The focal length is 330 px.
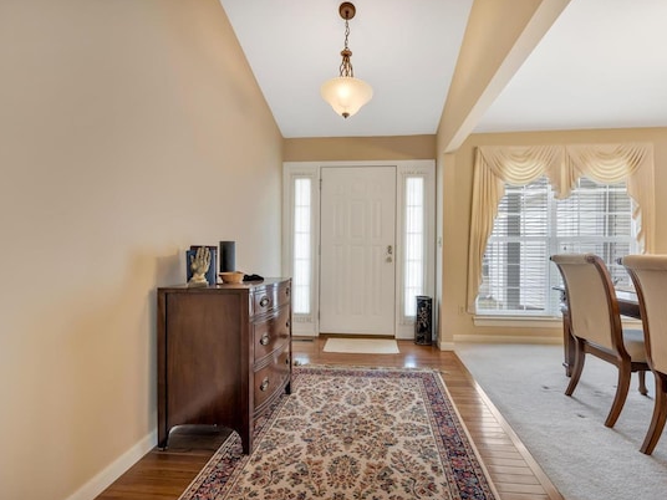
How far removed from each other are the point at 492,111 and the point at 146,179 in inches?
131

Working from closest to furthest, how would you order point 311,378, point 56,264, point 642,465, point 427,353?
point 56,264
point 642,465
point 311,378
point 427,353

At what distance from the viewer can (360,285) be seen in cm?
397

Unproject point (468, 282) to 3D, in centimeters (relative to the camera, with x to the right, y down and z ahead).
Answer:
(160, 39, 378)

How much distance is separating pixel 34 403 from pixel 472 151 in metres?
4.09

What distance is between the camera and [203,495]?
1408 millimetres

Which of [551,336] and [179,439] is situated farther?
[551,336]

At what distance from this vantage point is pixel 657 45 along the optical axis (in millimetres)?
2489

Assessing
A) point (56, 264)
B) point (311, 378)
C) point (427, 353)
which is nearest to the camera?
point (56, 264)

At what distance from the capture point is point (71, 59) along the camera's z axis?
4.35 ft

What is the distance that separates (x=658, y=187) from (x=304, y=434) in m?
4.45

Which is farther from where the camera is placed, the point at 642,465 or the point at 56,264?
the point at 642,465

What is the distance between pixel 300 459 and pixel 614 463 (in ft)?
5.08

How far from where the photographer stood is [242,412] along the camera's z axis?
170 centimetres

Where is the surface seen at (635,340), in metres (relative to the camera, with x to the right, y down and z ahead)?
(1.93, 0.58, 1.98)

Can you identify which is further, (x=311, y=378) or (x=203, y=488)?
(x=311, y=378)

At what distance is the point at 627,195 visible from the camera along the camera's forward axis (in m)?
3.52

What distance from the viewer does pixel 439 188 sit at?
361cm

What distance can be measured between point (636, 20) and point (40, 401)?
4051 millimetres

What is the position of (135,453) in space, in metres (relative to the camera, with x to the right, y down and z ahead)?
(-0.96, 0.99, 1.66)

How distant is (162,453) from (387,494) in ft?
3.82

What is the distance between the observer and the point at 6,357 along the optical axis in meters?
1.11

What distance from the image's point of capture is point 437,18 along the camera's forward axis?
2541 mm
